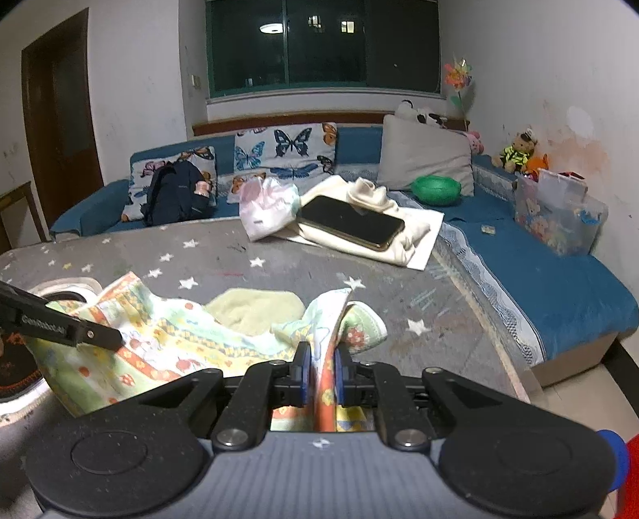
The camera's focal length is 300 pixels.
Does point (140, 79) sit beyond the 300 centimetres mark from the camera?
No.

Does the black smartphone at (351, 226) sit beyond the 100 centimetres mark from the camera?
No.

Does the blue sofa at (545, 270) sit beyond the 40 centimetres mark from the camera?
Yes.

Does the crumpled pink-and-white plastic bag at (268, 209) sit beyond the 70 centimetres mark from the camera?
No.

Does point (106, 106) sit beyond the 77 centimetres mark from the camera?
Yes.

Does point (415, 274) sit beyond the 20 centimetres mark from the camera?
Yes.

